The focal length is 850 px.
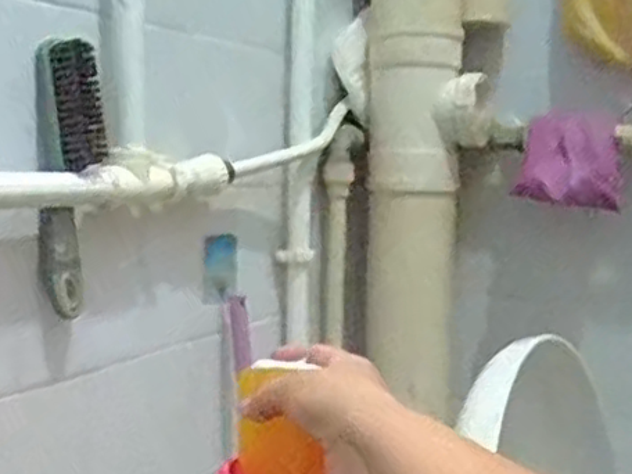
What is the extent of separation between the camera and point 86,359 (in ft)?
2.36

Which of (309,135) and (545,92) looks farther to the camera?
(545,92)

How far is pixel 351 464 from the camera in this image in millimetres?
414

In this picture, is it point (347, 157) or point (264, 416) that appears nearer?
point (264, 416)

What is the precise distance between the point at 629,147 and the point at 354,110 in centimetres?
34.6

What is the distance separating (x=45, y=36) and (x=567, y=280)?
751mm

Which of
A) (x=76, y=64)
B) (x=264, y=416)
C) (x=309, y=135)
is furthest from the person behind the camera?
(x=309, y=135)

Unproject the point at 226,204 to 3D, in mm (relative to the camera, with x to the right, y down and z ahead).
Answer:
(-96, -35, 905)

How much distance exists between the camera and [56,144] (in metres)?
0.64

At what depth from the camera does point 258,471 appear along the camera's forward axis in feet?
1.63

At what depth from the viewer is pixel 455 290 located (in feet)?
3.90

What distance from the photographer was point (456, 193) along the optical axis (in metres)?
1.11

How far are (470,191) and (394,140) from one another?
0.13 meters

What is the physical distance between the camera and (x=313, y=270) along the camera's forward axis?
104.0 centimetres

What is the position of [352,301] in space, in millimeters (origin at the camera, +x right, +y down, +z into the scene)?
(48, 85, 1116)

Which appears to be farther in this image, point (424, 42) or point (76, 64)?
point (424, 42)

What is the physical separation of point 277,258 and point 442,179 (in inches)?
9.56

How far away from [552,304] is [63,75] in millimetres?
740

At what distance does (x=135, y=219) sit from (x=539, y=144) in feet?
1.81

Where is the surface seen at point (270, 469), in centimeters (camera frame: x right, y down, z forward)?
(-2.6, 13.5, 49.1)

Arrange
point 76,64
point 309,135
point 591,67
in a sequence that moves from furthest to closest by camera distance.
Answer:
point 591,67 → point 309,135 → point 76,64

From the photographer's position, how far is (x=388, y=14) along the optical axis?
3.607ft

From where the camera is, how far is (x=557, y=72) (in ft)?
3.79
